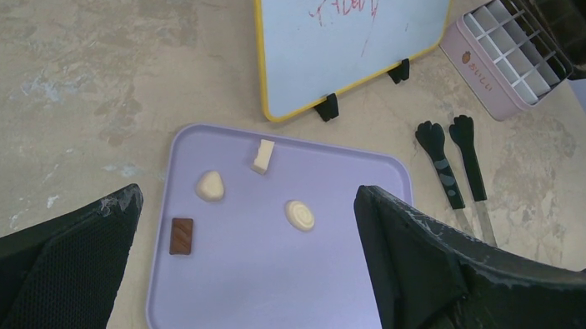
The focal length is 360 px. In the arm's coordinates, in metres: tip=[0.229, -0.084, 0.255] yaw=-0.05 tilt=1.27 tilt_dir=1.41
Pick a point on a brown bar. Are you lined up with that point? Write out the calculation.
Brown bar: at (182, 224)
Going straight down, the gripper lands at: (191, 250)
Error right in the picture ≈ -0.012 m
Error up in the picture ≈ 0.024 m
Picture right, in the arm's axes = (cos(yaw), sin(yaw)) = (cos(-0.05), sin(-0.05)) = (0.999, -0.050)
Picture up, in the arm's axes = (-sin(yaw), cos(yaw)) = (0.050, 0.999)
Move = error right * picture right + error up * picture up = -0.012 * (0.999, -0.050) + 0.024 * (0.050, 0.999) = (-0.011, 0.025) m
Target = tip + move = (0.229, -0.084) + (-0.011, 0.025) = (0.218, -0.059) m
Length of the move = sqrt((-0.011)^2 + 0.025^2) = 0.027 m
Lined up (within 0.02 m)? 0.027 >= 0.02, so no
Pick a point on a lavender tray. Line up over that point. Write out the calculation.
Lavender tray: at (267, 275)
Going straight down, the gripper lands at: (191, 250)
Error right in the picture ≈ 0.082 m
Error up in the picture ≈ -0.021 m
Picture right, in the arm's axes = (cos(yaw), sin(yaw)) = (cos(-0.05), sin(-0.05)) = (0.999, -0.050)
Picture up, in the arm's axes = (-sin(yaw), cos(yaw)) = (0.050, 0.999)
Move = error right * picture right + error up * picture up = 0.082 * (0.999, -0.050) + (-0.021) * (0.050, 0.999) = (0.081, -0.025) m
Target = tip + move = (0.229, -0.084) + (0.081, -0.025) = (0.310, -0.109) m
Length of the move = sqrt(0.081^2 + (-0.025)^2) = 0.085 m
Lined up to begin with (within 0.02 m)? 0.085 >= 0.02, so no
